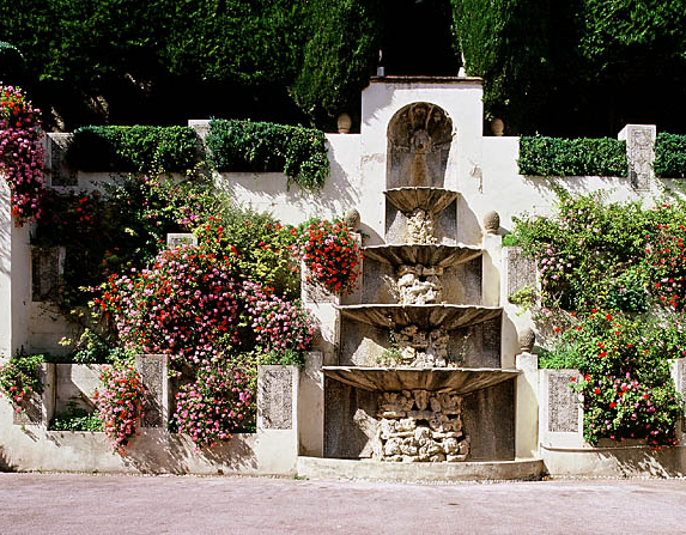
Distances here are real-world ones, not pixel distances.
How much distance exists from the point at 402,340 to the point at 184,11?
706 centimetres

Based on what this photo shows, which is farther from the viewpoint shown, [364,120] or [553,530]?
[364,120]

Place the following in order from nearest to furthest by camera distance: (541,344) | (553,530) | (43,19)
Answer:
(553,530) → (541,344) → (43,19)

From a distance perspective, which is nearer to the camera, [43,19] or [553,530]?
[553,530]

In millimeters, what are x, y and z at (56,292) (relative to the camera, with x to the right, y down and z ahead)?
(-3999, 351, 11065)

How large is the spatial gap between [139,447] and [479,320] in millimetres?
4944

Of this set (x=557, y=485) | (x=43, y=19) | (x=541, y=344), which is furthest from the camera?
(x=43, y=19)

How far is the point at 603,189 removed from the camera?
12.4 m

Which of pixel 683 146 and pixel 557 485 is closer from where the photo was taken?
pixel 557 485

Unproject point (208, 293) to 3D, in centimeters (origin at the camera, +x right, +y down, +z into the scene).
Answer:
(-183, 36, 1083)

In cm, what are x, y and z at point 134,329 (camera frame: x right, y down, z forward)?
(-279, 83, 1062)

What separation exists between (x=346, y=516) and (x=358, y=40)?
836cm

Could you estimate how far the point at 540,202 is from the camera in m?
12.4

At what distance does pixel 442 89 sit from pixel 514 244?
9.53 feet

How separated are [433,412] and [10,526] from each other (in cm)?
566

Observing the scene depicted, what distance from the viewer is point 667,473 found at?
10.3 meters

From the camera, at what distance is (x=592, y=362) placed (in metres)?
10.4

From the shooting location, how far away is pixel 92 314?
10880mm

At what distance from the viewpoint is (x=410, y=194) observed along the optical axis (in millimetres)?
12238

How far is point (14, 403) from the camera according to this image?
1022 cm

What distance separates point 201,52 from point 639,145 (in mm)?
7470

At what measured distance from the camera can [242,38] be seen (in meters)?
13.9

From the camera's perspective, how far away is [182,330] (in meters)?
10.6
